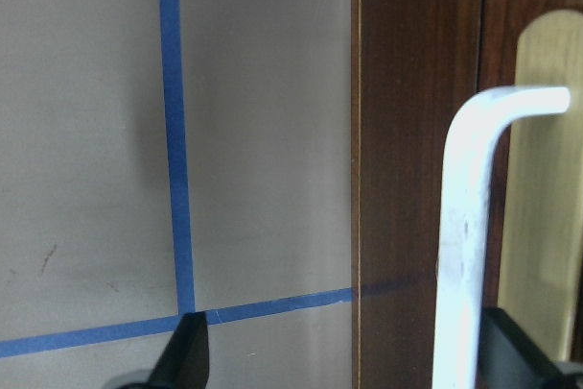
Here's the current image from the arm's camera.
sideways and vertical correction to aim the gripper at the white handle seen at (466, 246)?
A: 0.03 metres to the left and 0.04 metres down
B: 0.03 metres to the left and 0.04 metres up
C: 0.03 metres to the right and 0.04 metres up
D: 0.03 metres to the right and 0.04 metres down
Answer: C
